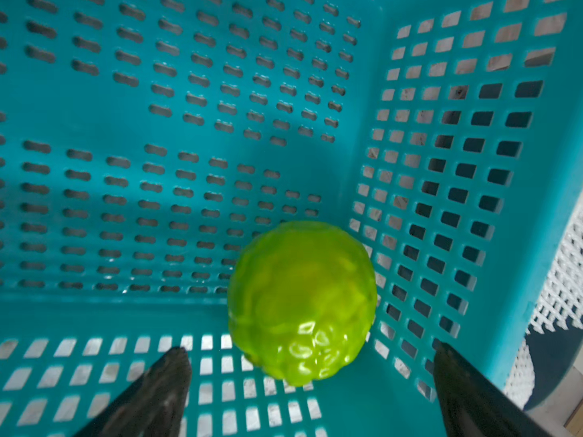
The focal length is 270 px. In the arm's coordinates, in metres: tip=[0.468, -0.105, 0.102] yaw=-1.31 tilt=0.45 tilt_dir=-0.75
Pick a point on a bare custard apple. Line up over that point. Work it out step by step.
Bare custard apple: pixel (300, 302)
Where the gripper would land: (300, 335)
Gap right in the picture ≈ 0.002 m
Gap up in the picture ≈ 0.011 m
Picture right, in the arm's axes = (cos(yaw), sin(yaw)) = (cos(-1.31), sin(-1.31)) = (0.258, -0.966)
Picture up, in the arm's axes = (-sin(yaw), cos(yaw)) = (0.966, 0.258)
Move = gap right · picture right + gap up · picture up = 0.002 · (0.258, -0.966) + 0.011 · (0.966, 0.258) = (0.011, 0.001) m
Target = tip + move = (0.468, -0.105) + (0.011, 0.001) = (0.479, -0.104) m
Distance to move = √(0.011² + 0.001²) = 0.011 m
Lined up before the move (within 0.02 m)? 0.011 < 0.02, so yes
